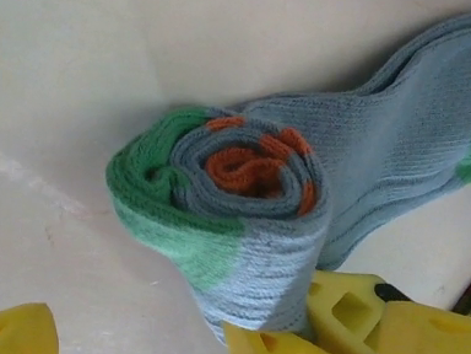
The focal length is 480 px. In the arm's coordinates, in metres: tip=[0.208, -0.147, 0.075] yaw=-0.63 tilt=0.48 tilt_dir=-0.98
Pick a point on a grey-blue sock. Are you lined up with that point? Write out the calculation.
Grey-blue sock: at (233, 205)
Going straight down, the gripper lands at: (165, 239)
Gap right in the picture ~ 0.017 m
Gap up in the picture ~ 0.005 m
Picture right, in the arm's axes = (cos(yaw), sin(yaw)) = (cos(-0.63), sin(-0.63)) = (0.808, -0.589)
Picture up, in the arm's axes = (-sin(yaw), cos(yaw)) = (0.589, 0.808)
Move = gap right * picture right + gap up * picture up = 0.017 * (0.808, -0.589) + 0.005 * (0.589, 0.808) = (0.017, -0.006) m
New position = tip + move = (0.208, -0.147) + (0.017, -0.006) = (0.225, -0.153) m
Length of the move = sqrt(0.017**2 + (-0.006)**2) = 0.018 m
Lined up (within 0.02 m)? 0.018 < 0.02, so yes
